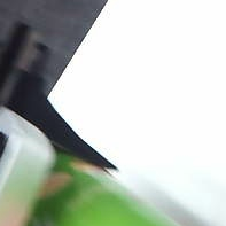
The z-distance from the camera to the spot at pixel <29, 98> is 0.281 m.
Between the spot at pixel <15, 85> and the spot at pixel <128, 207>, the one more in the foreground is the spot at pixel <128, 207>.
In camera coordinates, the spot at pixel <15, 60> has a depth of 0.285 m.
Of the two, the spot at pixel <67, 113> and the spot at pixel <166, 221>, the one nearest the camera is the spot at pixel <166, 221>.
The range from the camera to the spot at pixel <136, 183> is 0.414 m.
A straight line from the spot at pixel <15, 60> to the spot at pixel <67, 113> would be 0.270 m long.
